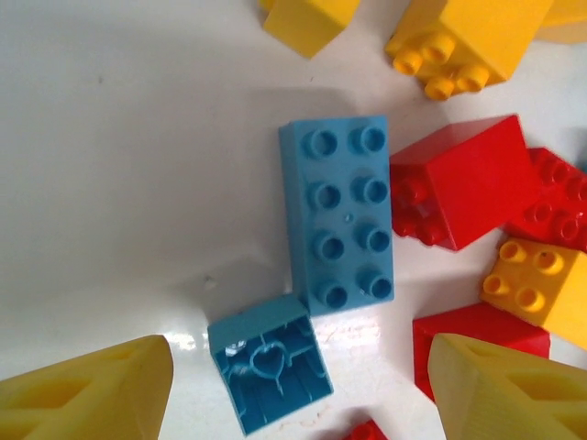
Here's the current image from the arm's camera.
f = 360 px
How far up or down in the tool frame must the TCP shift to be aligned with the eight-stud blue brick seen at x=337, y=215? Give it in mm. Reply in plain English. In gripper coordinates, the vertical correction needed to align with the eight-stud blue brick seen at x=337, y=215 is 24 millimeters up.
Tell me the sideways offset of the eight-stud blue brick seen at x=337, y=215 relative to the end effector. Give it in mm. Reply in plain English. Taken left-right from the claw, the eight-stud blue brick seen at x=337, y=215 is located 12 millimeters to the right.
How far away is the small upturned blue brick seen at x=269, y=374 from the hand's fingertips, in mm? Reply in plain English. Distance from the claw tips to the small upturned blue brick seen at x=269, y=374 is estimated at 32 millimeters.
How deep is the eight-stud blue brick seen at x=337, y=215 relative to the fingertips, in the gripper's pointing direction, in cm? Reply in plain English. The forward offset of the eight-stud blue brick seen at x=337, y=215 from the gripper's fingertips along the approach axis is 3.4 centimeters.
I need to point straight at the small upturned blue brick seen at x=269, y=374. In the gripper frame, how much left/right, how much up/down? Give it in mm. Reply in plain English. In gripper coordinates, pointing the fingers straight at the small upturned blue brick seen at x=269, y=374 calls for a shift of 10 millimeters to the left and 26 millimeters down.
